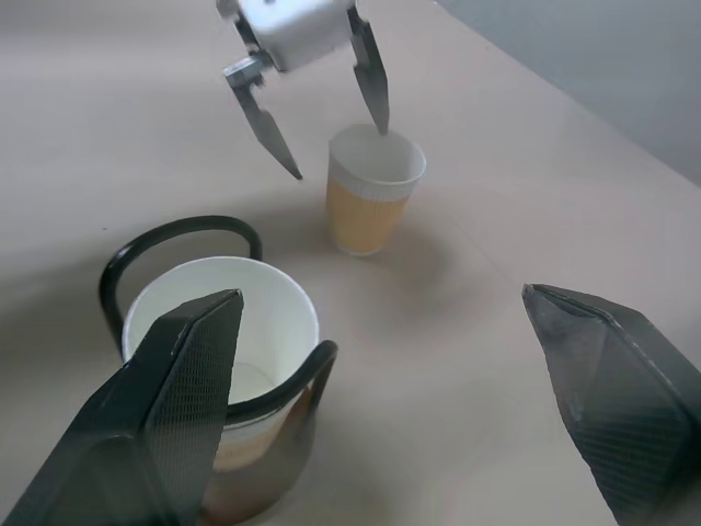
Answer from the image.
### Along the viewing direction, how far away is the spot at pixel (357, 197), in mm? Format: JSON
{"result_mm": 308}

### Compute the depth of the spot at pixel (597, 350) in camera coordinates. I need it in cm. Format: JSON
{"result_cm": 7.5}

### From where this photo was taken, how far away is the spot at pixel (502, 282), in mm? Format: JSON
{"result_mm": 373}

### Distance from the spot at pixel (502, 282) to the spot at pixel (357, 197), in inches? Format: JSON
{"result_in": 6.1}

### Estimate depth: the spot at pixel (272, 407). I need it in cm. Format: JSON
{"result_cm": 14.2}

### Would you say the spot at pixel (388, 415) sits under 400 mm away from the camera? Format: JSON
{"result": true}

